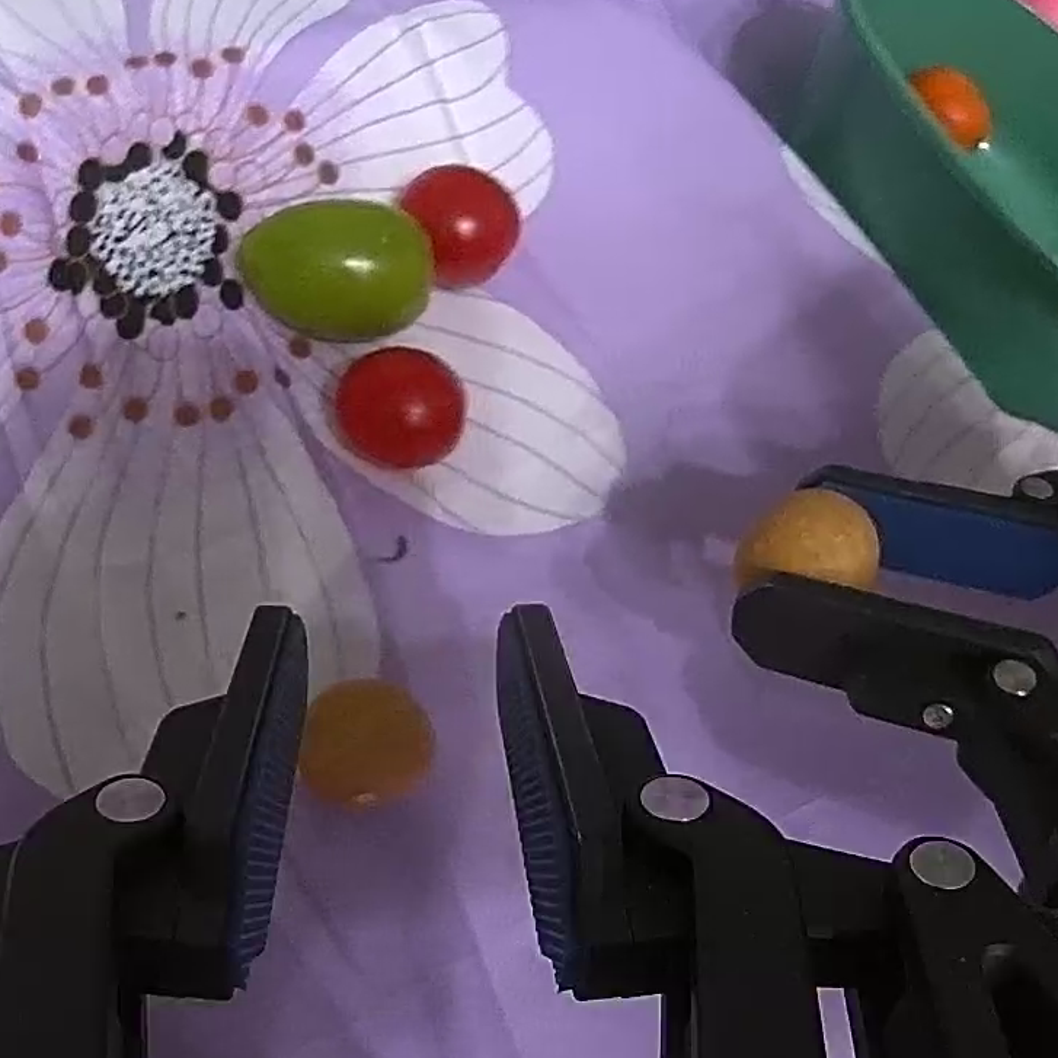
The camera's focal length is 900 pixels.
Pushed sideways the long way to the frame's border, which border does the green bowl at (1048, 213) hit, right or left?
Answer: left
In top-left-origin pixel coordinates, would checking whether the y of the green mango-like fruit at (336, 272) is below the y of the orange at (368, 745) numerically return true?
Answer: yes
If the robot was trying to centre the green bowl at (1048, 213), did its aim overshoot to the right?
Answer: no
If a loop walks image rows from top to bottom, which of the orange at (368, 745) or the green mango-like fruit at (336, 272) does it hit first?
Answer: the green mango-like fruit
